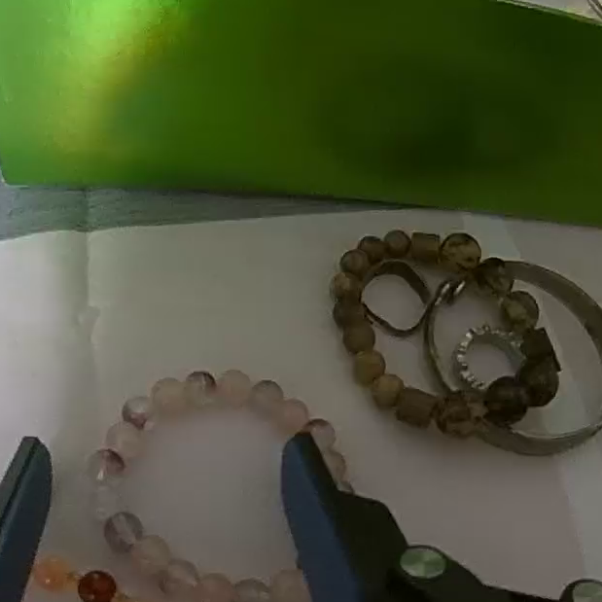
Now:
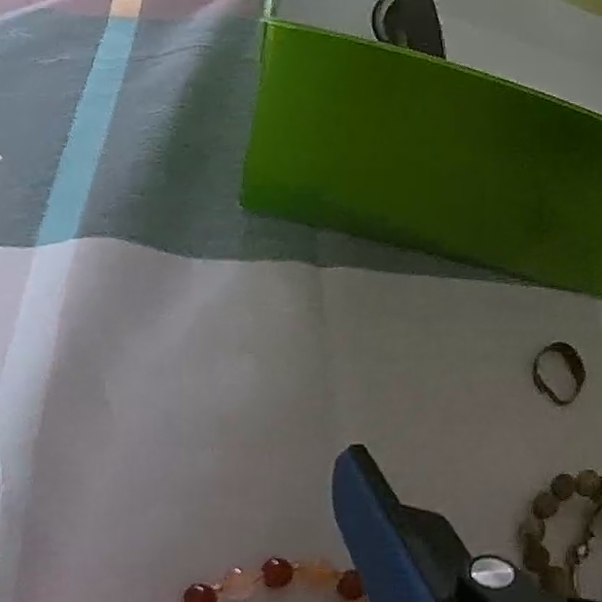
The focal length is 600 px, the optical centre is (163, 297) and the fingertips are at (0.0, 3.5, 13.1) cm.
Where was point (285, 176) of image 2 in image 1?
[41, 139]
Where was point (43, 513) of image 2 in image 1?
out of view
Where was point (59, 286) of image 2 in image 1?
out of view
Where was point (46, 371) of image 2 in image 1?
out of view
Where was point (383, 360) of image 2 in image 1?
[153, 318]
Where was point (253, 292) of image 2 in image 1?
[11, 269]
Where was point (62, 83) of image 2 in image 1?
out of view
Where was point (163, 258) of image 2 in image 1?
out of view
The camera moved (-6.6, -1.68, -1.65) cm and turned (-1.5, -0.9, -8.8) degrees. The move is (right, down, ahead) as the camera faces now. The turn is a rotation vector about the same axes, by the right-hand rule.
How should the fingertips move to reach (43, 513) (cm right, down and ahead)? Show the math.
In image 1: out of view, so can't triangulate
Depth by eye ≈ 14.0 cm
Right of the camera ≈ -3.0 cm
Down from the camera ≈ 5.4 cm
Offset = (right, down, depth) - fingertips = (-3.0, 5.4, 14.0) - (0.0, 3.5, 13.1) = (-3.0, 1.9, 0.9) cm
Between the fingers? no
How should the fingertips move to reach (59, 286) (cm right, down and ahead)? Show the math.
In image 1: out of view, so can't triangulate
Depth by eye ≈ 18.1 cm
Right of the camera = (x - centre x) * depth / focal length = (59 - 163) * 18.1 / 600 = -3.1 cm
Down from the camera = (y - centre y) * depth / focal length = (286 - 297) * 18.1 / 600 = -0.3 cm
Offset = (right, down, depth) - fingertips = (-3.1, -0.3, 18.1) - (0.0, 3.5, 13.1) = (-3.1, -3.8, 5.0) cm
Between the fingers? no
